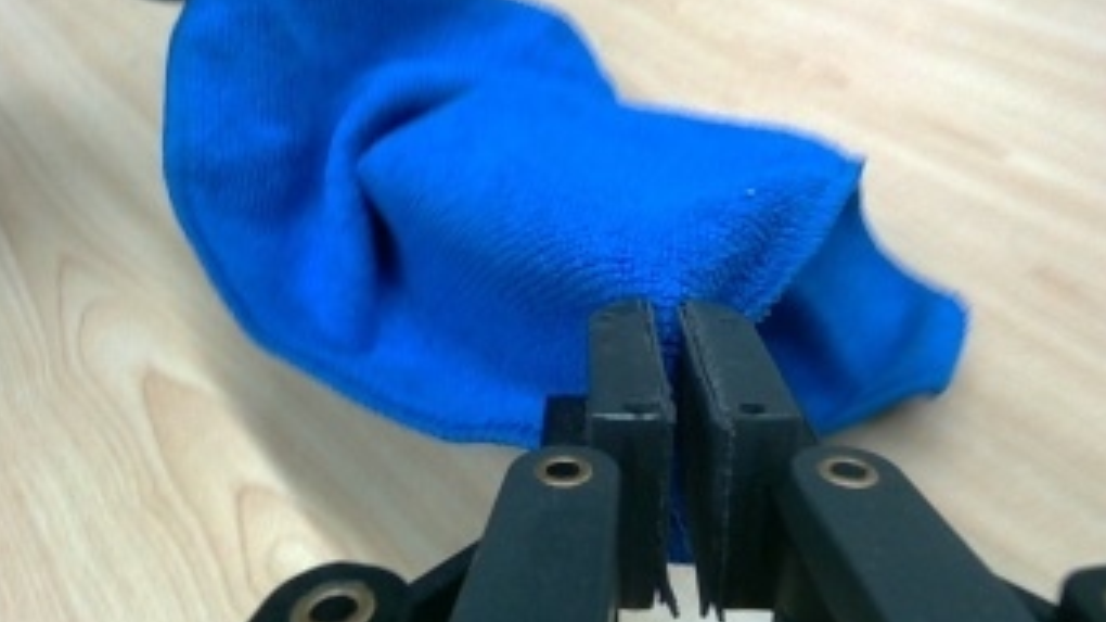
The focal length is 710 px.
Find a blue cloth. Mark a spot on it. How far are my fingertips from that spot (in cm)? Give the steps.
Where the fingertips would meet: pixel (656, 353), depth ≈ 11.2 cm
Blue cloth: pixel (431, 197), depth ≈ 16.5 cm
Ahead = object depth - fingertip depth = 16.5 - 11.2 = 5.3 cm
Right of the fingertips ≈ -4.8 cm
Down from the fingertips ≈ -3.3 cm
Total distance = sqrt(ahead^2 + right^2 + down^2) = sqrt(5.3^2 + (-4.8)^2 + (-3.3)^2) = 7.9 cm
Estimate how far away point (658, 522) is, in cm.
7.7
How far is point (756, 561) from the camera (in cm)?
7.7
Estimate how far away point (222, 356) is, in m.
0.22
